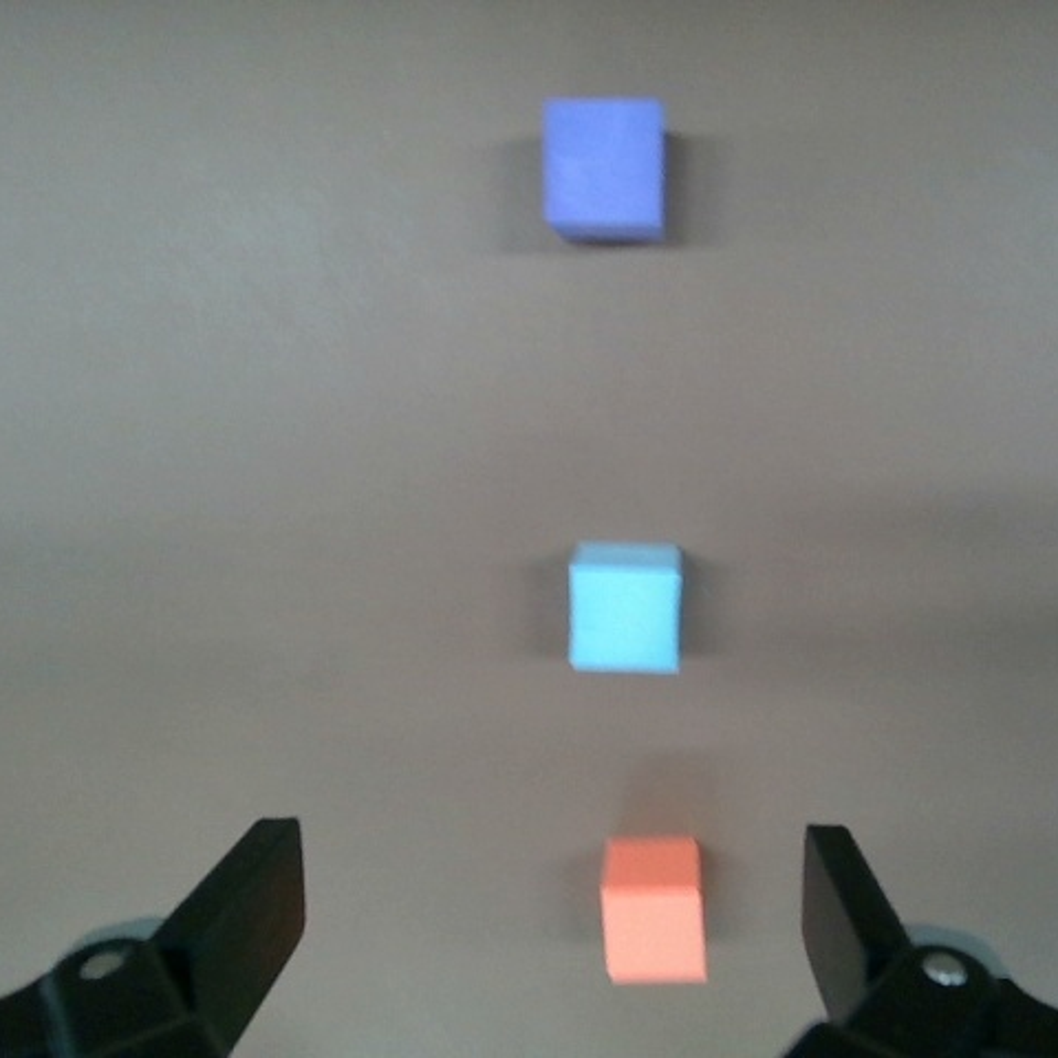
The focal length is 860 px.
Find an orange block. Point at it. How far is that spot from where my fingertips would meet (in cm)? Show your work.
Where the fingertips would meet: pixel (562, 843), depth ~ 16.4 cm
Orange block: pixel (653, 924), depth ~ 52.6 cm
Forward = object depth - fingertip depth = 52.6 - 16.4 = 36.2 cm
Right of the fingertips ~ 3.3 cm
Down from the fingertips ~ 18.3 cm
Straight-line distance = sqrt(forward**2 + right**2 + down**2) = sqrt(36.2**2 + 3.3**2 + 18.3**2) = 40.7 cm
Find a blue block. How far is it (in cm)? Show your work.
Pixel: (605, 153)
Opposite edges: (545, 169), (662, 169)
Size in the image = 662 - 545 = 117 px
Actual size ~ 6.0 cm
Distance from the camera = focal length * actual size / size in the image = 860 * 6.0 / 117 = 44.1 cm
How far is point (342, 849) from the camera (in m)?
0.594
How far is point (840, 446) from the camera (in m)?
0.518
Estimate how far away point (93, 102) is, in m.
0.499
